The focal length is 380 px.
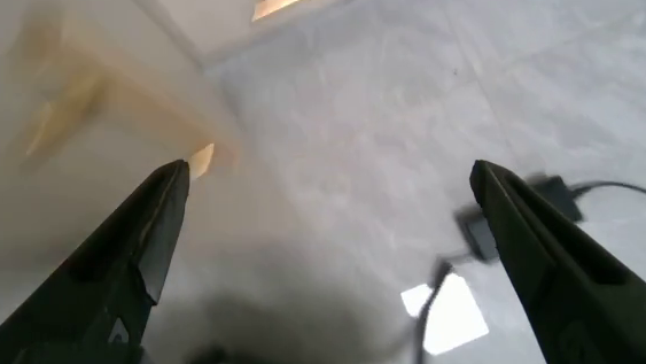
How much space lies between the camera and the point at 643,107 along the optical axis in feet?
2.486

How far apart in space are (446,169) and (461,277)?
0.690 ft

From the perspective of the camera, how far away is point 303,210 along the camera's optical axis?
0.764 m

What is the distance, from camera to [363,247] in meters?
0.755

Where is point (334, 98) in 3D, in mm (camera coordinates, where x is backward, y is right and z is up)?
(-797, 24, 176)

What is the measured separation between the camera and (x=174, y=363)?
2.473 ft

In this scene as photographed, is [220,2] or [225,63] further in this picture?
[225,63]

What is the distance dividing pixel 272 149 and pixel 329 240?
8.64 inches

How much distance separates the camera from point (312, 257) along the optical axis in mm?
754

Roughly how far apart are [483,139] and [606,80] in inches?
10.21

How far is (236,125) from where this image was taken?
2.611 feet

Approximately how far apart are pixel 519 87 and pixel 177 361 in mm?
889

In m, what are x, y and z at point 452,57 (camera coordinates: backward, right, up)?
(-0.799, 0.269, 0.258)

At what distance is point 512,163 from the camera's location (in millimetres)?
762

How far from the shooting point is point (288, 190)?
771 mm
